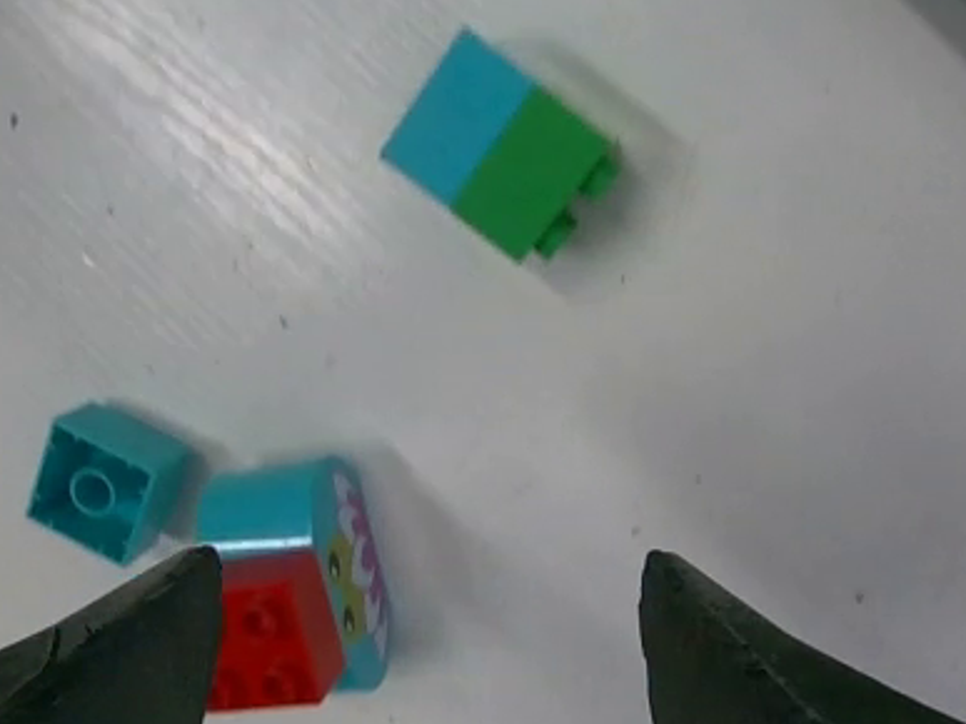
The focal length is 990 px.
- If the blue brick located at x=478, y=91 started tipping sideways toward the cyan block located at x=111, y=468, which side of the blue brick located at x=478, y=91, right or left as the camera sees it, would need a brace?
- left
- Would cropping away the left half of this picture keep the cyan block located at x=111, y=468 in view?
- no
